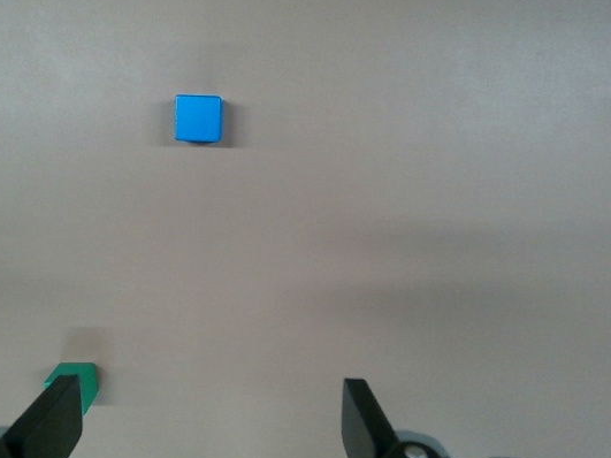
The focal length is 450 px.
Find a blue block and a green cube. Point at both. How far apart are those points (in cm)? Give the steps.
Blue block: at (198, 111), depth ≈ 48.2 cm
Green cube: at (88, 366), depth ≈ 60.1 cm
Gap in the image plane ≈ 35.4 cm
Depth gap = 60.1 - 48.2 = 11.9 cm
Distance = √(gap in the image plane² + depth gap²) = √(35.4² + 11.9²) = 37.3 cm
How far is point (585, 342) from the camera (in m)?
0.59
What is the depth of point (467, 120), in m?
0.53
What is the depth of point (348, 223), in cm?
56.1
